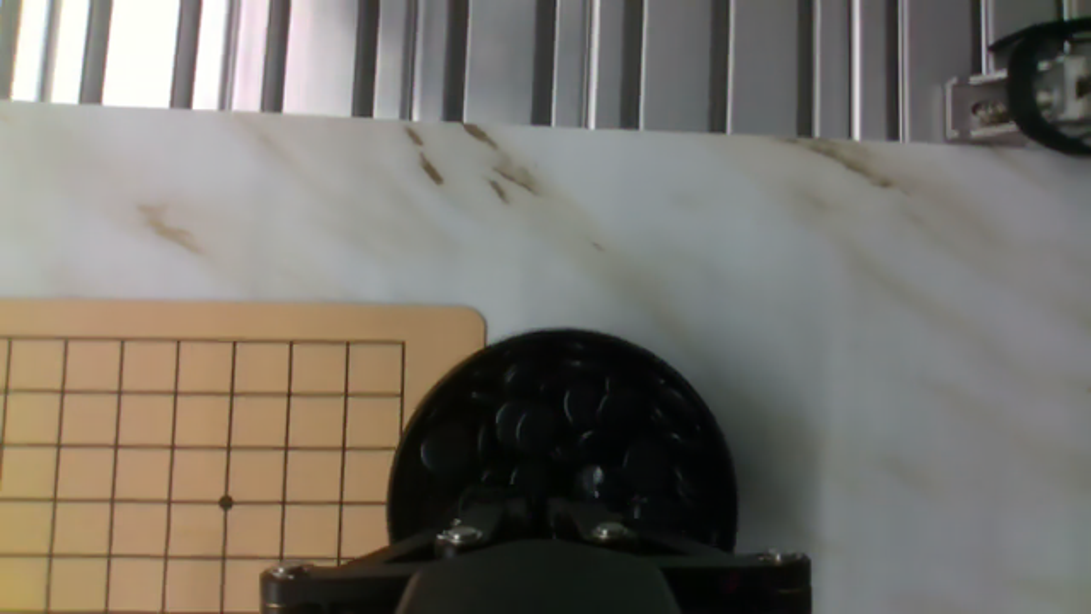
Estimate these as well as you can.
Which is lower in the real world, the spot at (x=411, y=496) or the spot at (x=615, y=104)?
The spot at (x=615, y=104).
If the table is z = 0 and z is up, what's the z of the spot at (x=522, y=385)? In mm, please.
39 mm.
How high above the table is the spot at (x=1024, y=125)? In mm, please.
26 mm.
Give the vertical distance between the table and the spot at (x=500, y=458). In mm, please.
38 mm.
